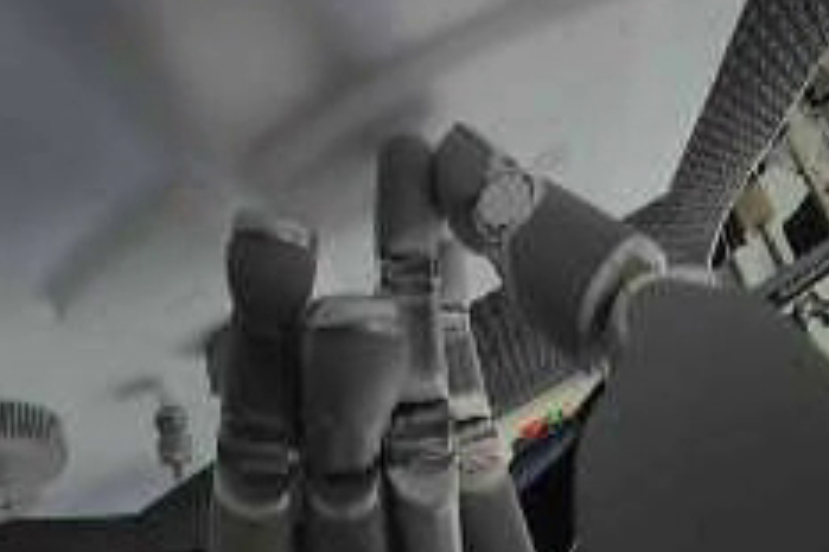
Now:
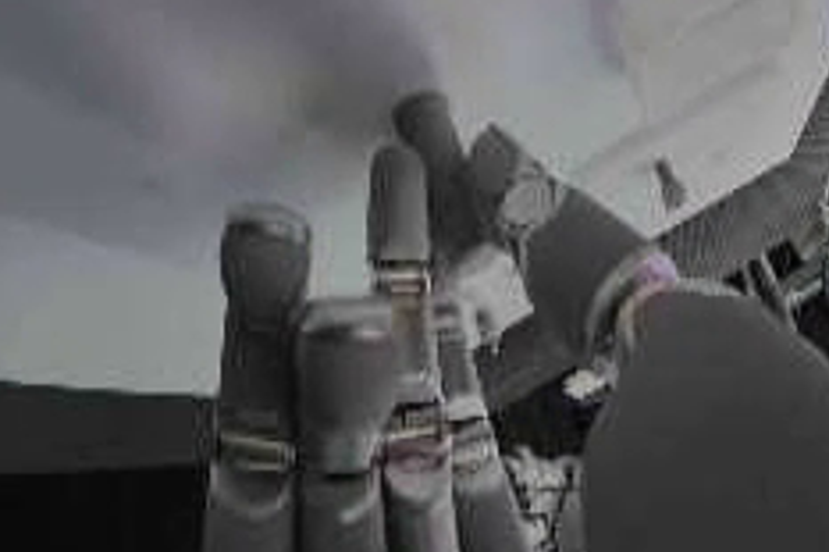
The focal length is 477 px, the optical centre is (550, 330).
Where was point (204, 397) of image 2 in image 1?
out of view
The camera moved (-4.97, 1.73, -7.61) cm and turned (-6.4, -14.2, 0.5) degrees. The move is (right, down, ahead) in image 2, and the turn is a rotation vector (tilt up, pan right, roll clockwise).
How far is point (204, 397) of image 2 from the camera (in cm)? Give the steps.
Match in image 1: out of view, so can't triangulate
Estimated depth ≈ 23.3 cm
